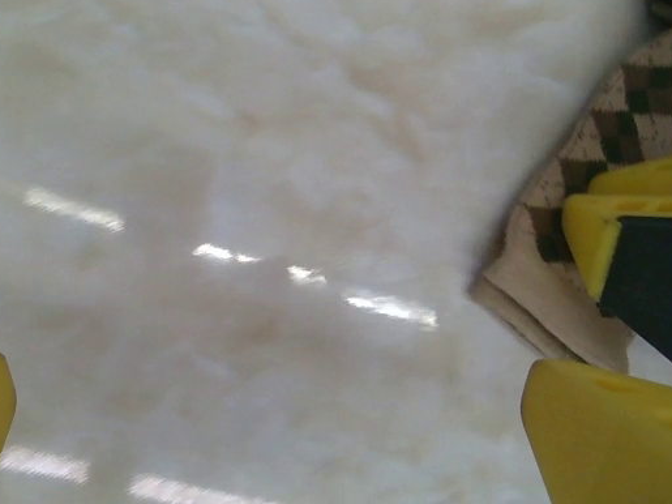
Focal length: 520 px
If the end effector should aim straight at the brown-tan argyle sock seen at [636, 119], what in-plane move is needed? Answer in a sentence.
Adjust 16.4 cm to the right and 0.3 cm up.

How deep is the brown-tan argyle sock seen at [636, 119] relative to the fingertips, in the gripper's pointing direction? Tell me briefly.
Around 15.0 cm to go.

